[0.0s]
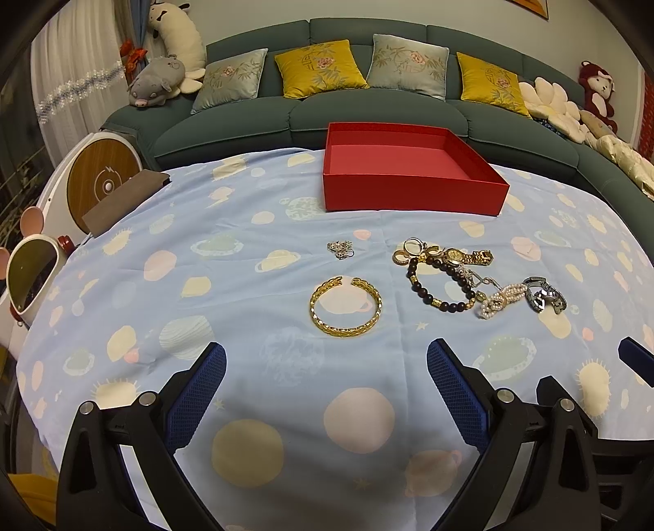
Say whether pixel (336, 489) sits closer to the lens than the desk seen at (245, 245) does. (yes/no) Yes.
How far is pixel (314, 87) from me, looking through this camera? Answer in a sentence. From where the picture was taken, pixel (314, 87) is about 95.7 cm away.
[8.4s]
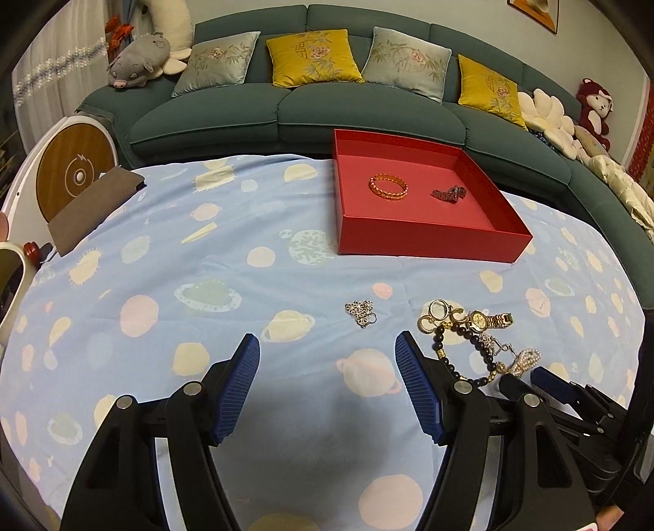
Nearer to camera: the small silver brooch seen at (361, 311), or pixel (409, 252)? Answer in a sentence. Comparing the small silver brooch seen at (361, 311) with pixel (409, 252), the nearer to the camera is the small silver brooch seen at (361, 311).
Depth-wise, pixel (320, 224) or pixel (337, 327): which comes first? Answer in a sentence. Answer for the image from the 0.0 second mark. Comparing how far pixel (320, 224) and pixel (337, 327) are from the camera, the nearer is pixel (337, 327).
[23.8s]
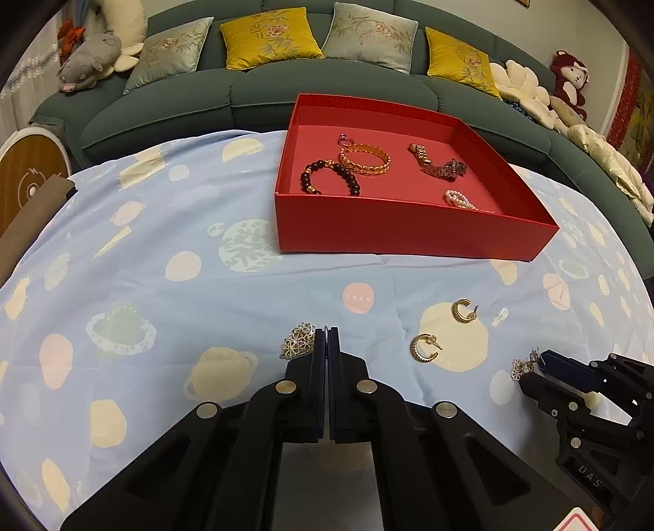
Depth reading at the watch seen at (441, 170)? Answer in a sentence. The watch seen at (441, 170) lies at roughly 24.6 cm from the camera.
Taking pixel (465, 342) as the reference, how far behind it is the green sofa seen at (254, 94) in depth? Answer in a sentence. The green sofa seen at (254, 94) sits deeper in the scene than pixel (465, 342), by 47.0 cm.
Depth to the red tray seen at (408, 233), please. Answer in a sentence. Seen from the camera, the red tray seen at (408, 233) lies at a depth of 15.7 cm.
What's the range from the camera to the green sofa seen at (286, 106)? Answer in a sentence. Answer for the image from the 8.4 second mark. The camera sees the green sofa seen at (286, 106) at a depth of 73.7 cm.
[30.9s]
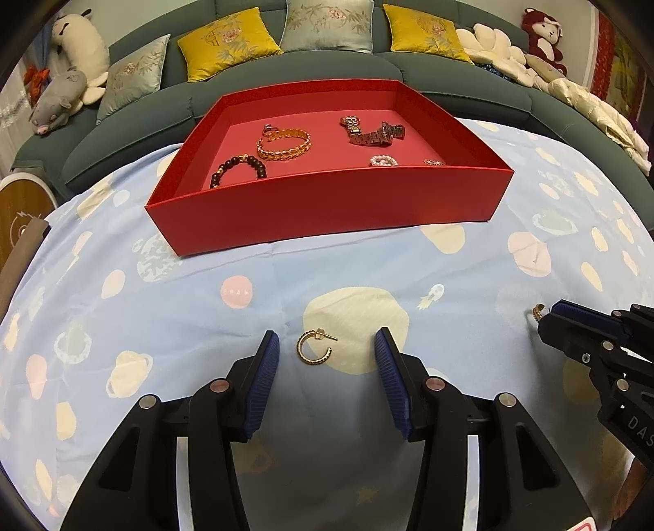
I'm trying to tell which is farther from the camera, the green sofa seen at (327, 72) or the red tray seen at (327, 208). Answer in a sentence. Measured from the camera, the farther of the green sofa seen at (327, 72) and the red tray seen at (327, 208) is the green sofa.
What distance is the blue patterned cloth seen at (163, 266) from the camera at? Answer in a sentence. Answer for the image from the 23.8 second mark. The camera depth at the blue patterned cloth seen at (163, 266) is 15.8 cm.
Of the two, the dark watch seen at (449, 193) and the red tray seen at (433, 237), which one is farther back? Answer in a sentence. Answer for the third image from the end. Measured from the camera, the farther of the dark watch seen at (449, 193) and the red tray seen at (433, 237) is the dark watch.
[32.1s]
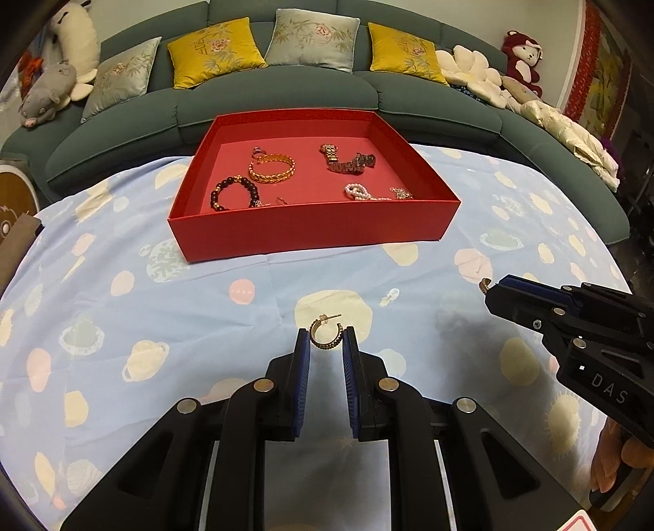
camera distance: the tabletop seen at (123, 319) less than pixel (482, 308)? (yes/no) Yes.
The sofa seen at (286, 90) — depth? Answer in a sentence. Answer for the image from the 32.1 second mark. Measured from the camera, the sofa seen at (286, 90) is 65.7 cm away.
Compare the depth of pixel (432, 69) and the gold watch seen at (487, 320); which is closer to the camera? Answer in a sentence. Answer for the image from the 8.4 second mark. Looking at pixel (432, 69) and the gold watch seen at (487, 320), the camera sits closer to the gold watch seen at (487, 320).
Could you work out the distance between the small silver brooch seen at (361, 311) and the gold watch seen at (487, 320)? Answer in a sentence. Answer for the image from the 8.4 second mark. Measured in 3D, the distance from the small silver brooch seen at (361, 311) to the gold watch seen at (487, 320) is 12.8 cm.
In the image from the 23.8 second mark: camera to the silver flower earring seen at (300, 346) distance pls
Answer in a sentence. The silver flower earring seen at (300, 346) is at a depth of 13.3 cm.
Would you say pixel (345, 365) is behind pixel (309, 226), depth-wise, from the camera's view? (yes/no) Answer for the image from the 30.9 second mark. No.
